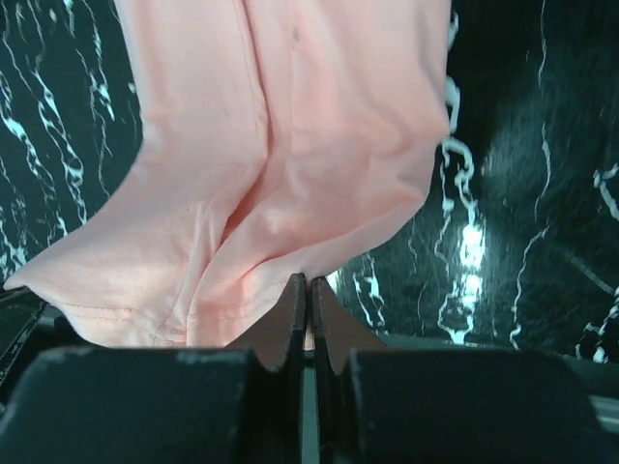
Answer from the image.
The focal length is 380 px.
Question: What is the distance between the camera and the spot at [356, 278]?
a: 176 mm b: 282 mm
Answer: b: 282 mm

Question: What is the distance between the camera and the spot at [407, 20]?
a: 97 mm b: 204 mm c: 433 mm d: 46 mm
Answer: b: 204 mm

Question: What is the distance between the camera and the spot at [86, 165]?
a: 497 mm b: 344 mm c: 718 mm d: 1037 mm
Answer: b: 344 mm

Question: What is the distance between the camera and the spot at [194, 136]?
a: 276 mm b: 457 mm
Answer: a: 276 mm

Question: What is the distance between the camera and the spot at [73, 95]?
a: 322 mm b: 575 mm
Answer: a: 322 mm

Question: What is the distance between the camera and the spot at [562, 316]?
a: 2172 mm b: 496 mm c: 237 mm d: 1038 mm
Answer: c: 237 mm

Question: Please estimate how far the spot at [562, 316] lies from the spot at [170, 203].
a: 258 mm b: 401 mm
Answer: a: 258 mm

